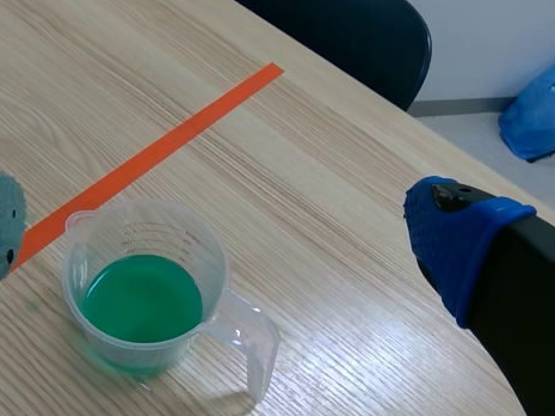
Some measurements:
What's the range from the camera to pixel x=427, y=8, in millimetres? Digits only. 1295
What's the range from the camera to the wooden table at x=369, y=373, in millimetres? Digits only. 364
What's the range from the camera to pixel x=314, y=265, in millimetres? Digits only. 402
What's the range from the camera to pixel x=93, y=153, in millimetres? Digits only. 402
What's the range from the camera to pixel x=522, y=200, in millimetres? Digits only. 522
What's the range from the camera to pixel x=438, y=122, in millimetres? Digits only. 1792
